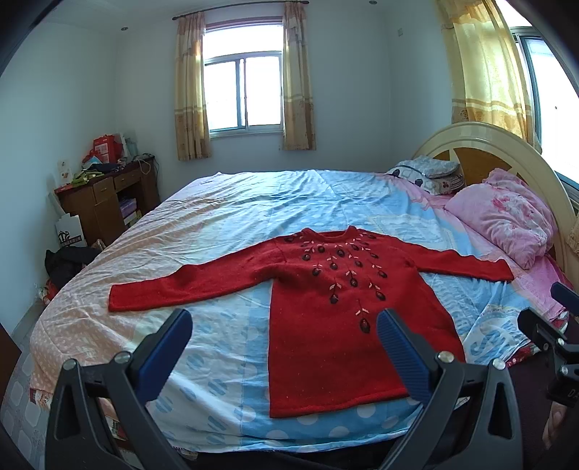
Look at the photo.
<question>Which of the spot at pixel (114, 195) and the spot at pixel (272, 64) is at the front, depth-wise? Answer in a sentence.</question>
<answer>That would be the spot at pixel (114, 195).</answer>
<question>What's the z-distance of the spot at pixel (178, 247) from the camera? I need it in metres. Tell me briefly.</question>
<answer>Roughly 0.595 m from the viewpoint.</answer>
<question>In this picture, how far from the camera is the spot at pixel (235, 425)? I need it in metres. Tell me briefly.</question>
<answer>Estimated at 0.214 m.</answer>
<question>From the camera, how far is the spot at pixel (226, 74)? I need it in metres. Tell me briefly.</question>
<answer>Maybe 1.814 m.</answer>
